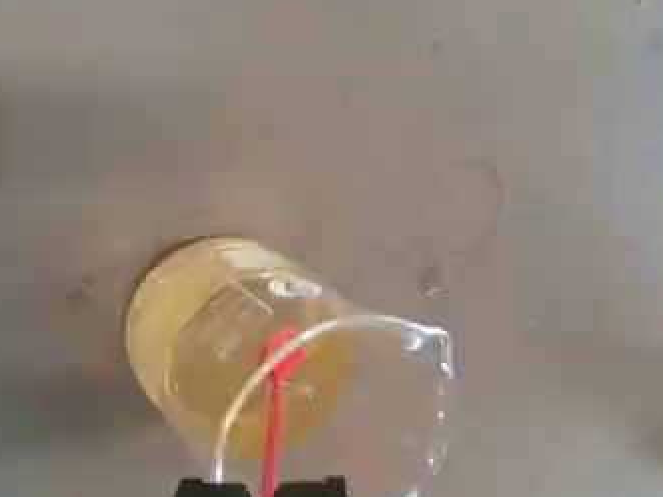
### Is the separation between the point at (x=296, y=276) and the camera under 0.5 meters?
Yes

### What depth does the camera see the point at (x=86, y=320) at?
0.267 meters

